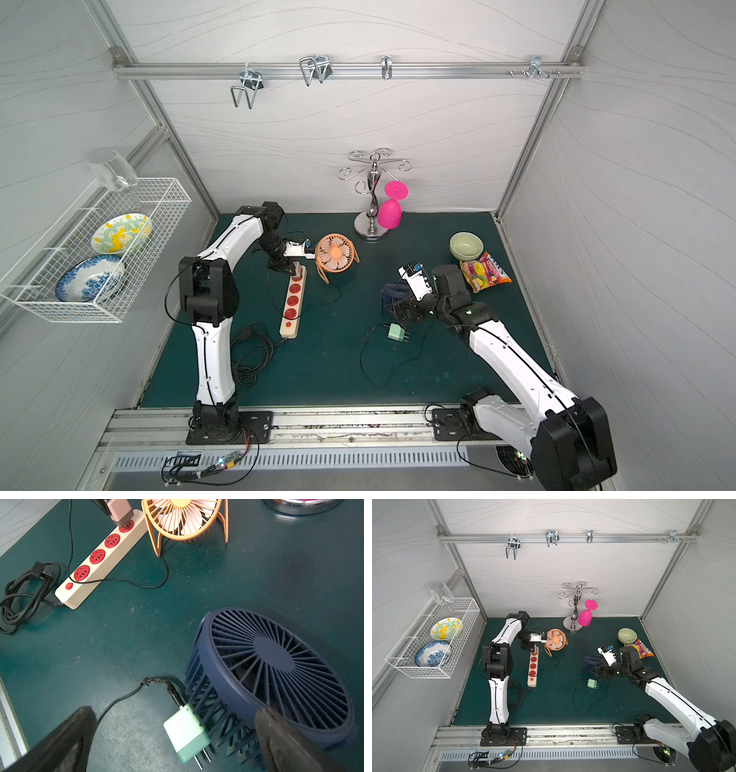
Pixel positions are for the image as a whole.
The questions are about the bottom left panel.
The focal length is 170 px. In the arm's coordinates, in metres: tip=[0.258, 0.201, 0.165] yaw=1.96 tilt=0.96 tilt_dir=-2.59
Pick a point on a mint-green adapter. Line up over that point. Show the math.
Mint-green adapter: at (186, 735)
Going straight down, the gripper lands at: (195, 716)
Gap right in the image ≈ -0.013 m
Gap up in the image ≈ -0.018 m
Image right, in the arm's axes = (cos(yaw), sin(yaw)) = (cos(1.96), sin(1.96)) = (-0.379, 0.925)
Image up, in the arm's axes = (-sin(yaw), cos(yaw)) = (-0.925, -0.379)
Move = gap right × image right + gap up × image up = -0.013 × (-0.379, 0.925) + (-0.018) × (-0.925, -0.379) = (0.022, -0.005) m
Goal = tip + move = (0.258, 0.201) + (0.022, -0.005) = (0.280, 0.196) m
Length of the move = √(0.022² + (-0.005)²) = 0.023 m
Lined up before moving (within 0.02 m)? 0.023 ≥ 0.02, so no
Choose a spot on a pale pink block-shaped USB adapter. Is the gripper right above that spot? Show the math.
Pale pink block-shaped USB adapter: at (119, 508)
Going straight down, the gripper lands at: (195, 716)
Gap right in the image ≈ -0.120 m
Gap up in the image ≈ 0.327 m
Image right, in the arm's axes = (cos(yaw), sin(yaw)) = (cos(1.96), sin(1.96)) = (-0.379, 0.925)
Image up, in the arm's axes = (-sin(yaw), cos(yaw)) = (-0.925, -0.379)
Move = gap right × image right + gap up × image up = -0.120 × (-0.379, 0.925) + 0.327 × (-0.925, -0.379) = (-0.257, -0.235) m
Goal = tip + move = (0.258, 0.201) + (-0.257, -0.235) = (0.001, -0.034) m
Length of the move = √((-0.257)² + (-0.235)²) = 0.348 m
Lined up (within 0.02 m)? 0.348 ≥ 0.02, so no
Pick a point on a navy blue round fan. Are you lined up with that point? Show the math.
Navy blue round fan: at (272, 666)
Going straight down, the gripper lands at: (195, 716)
Gap right in the image ≈ 0.074 m
Gap up in the image ≈ 0.036 m
Image right, in the arm's axes = (cos(yaw), sin(yaw)) = (cos(1.96), sin(1.96)) = (-0.379, 0.925)
Image up, in the arm's axes = (-sin(yaw), cos(yaw)) = (-0.925, -0.379)
Move = gap right × image right + gap up × image up = 0.074 × (-0.379, 0.925) + 0.036 × (-0.925, -0.379) = (-0.061, 0.055) m
Goal = tip + move = (0.258, 0.201) + (-0.061, 0.055) = (0.197, 0.256) m
Length of the move = √((-0.061)² + 0.055²) = 0.082 m
Lined up (within 0.02 m)? 0.082 ≥ 0.02, so no
